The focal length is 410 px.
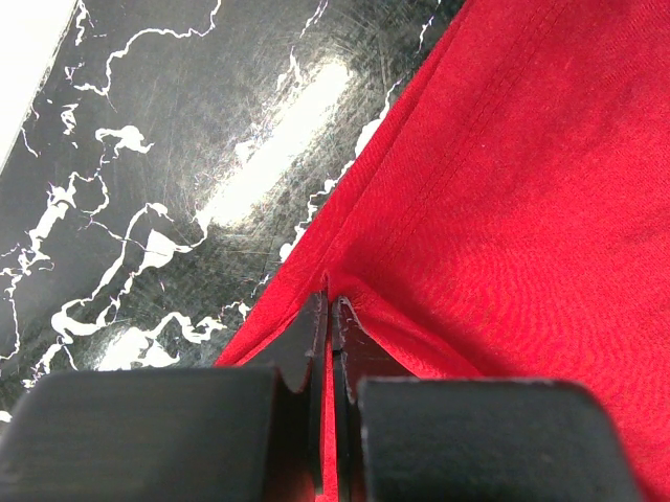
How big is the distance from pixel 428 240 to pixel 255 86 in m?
0.09

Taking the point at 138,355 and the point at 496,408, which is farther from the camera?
the point at 138,355

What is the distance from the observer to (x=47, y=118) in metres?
0.16

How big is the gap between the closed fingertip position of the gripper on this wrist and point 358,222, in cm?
3.6

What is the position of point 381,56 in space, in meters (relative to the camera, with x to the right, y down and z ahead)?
(0.015, -0.066, 0.135)

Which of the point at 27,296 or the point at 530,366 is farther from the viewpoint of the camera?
the point at 27,296

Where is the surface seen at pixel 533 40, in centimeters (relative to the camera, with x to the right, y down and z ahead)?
(6.0, -6.5, 12.3)

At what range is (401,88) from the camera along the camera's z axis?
0.454 feet

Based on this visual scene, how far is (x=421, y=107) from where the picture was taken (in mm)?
138

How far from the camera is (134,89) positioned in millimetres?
153

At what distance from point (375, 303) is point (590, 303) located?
8.5 cm

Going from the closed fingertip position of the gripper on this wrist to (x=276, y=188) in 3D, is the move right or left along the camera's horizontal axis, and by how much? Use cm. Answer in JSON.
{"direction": "left", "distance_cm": 2.1}

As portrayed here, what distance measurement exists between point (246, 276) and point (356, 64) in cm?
9.6

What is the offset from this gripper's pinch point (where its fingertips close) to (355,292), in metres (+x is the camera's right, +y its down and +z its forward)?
(0.010, -0.004, 0.022)

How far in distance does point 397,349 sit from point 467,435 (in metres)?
0.06

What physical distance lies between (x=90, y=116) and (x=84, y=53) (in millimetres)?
23

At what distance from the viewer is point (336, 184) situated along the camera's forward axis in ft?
0.51

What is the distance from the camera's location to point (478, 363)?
0.573ft

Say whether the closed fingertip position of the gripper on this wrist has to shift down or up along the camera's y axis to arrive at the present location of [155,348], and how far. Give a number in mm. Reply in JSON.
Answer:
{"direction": "down", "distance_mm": 28}

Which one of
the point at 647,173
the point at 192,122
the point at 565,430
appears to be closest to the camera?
the point at 565,430

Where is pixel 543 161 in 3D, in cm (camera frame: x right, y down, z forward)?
(7.0, -3.2, 13.8)

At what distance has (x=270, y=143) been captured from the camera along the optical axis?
0.502ft

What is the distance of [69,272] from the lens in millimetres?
194

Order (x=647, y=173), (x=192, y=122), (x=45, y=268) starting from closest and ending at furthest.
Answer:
(x=647, y=173) < (x=192, y=122) < (x=45, y=268)

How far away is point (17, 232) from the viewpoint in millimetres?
189

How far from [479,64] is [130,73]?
125 millimetres

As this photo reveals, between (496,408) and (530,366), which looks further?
(530,366)
